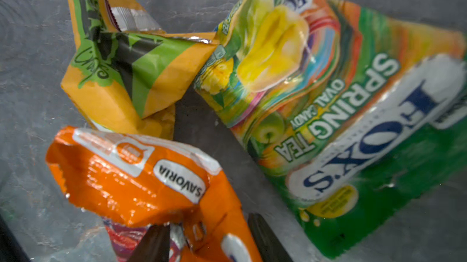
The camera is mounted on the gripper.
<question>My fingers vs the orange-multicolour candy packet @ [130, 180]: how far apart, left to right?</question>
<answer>29 millimetres to the left</answer>
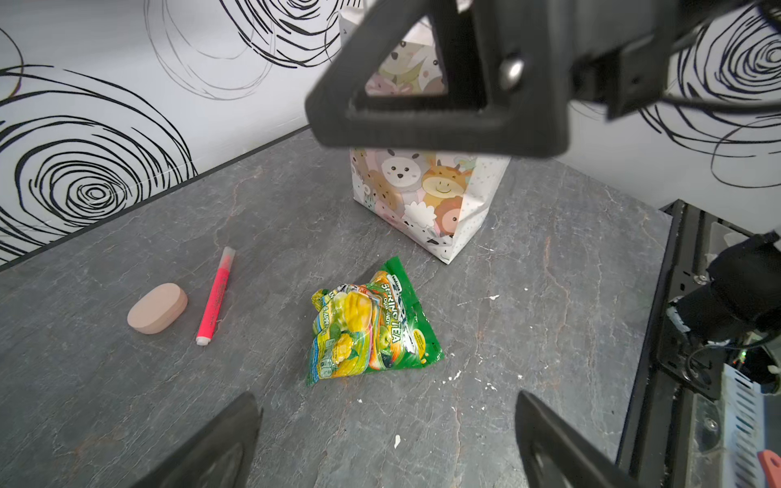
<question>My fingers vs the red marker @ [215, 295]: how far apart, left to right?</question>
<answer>224 millimetres to the left</answer>
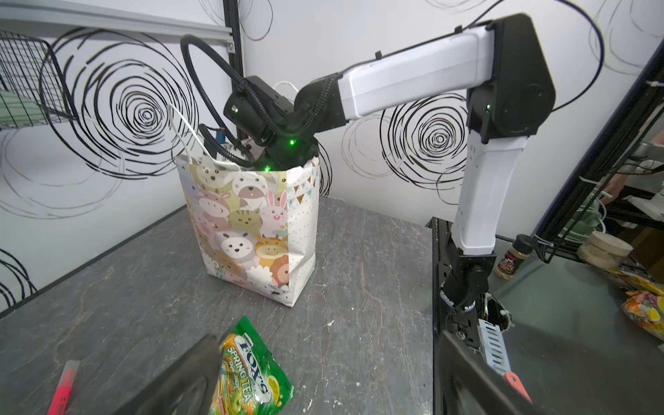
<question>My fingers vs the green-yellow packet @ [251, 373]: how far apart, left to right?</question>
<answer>109 millimetres to the left</answer>
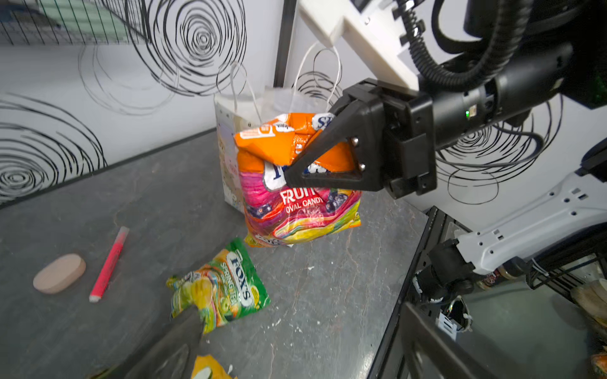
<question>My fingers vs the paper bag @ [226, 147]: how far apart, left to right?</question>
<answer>135 millimetres to the left</answer>
